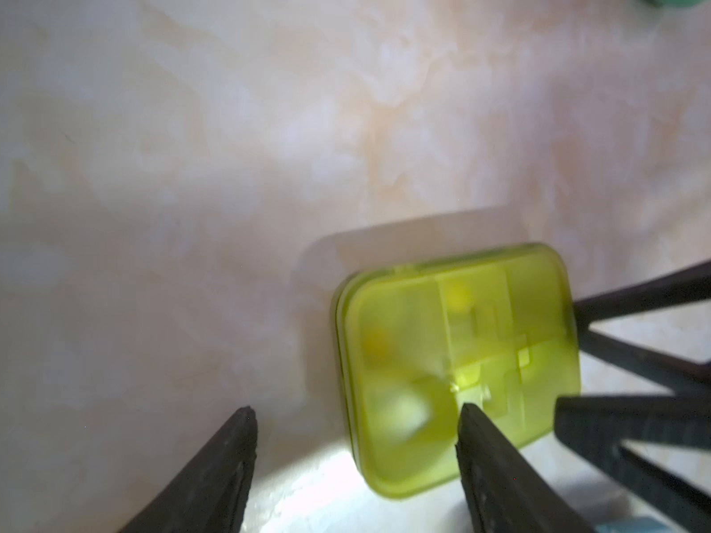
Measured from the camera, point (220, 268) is 4 in away.
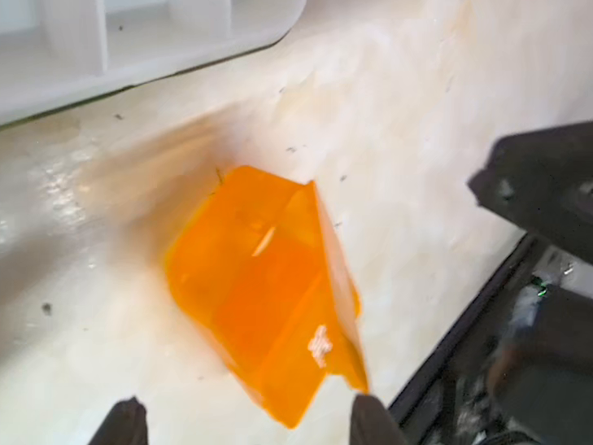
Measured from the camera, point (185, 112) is 5 in away.
